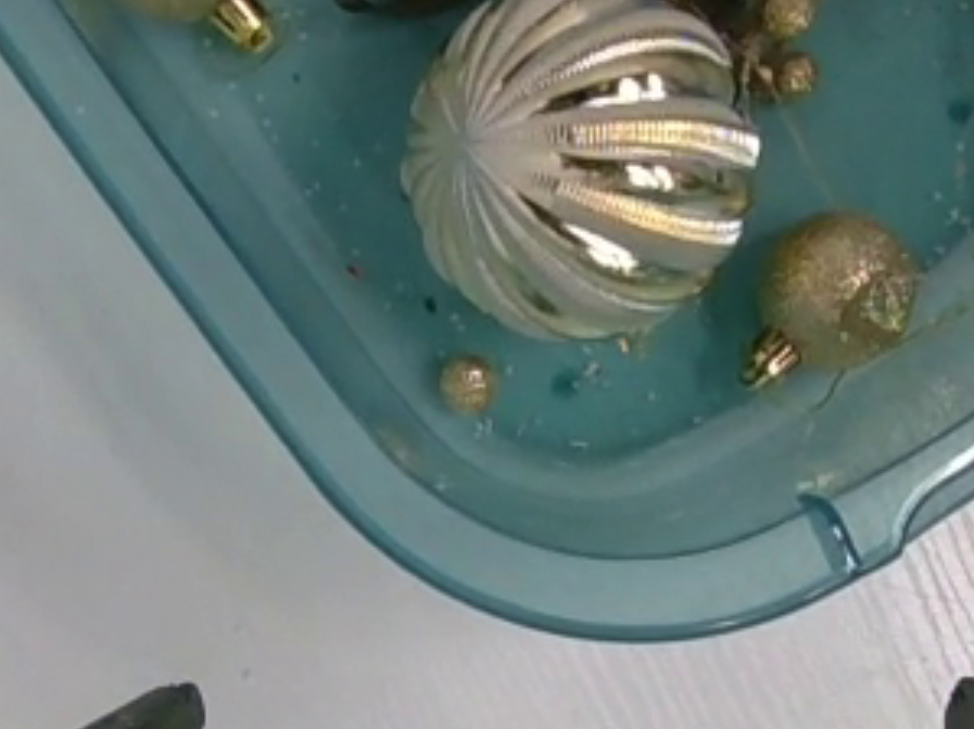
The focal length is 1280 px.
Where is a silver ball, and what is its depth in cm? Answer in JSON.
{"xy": [581, 148], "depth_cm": 25.1}
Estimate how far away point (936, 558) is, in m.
0.333
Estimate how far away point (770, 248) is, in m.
0.308
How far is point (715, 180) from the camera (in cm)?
26.4
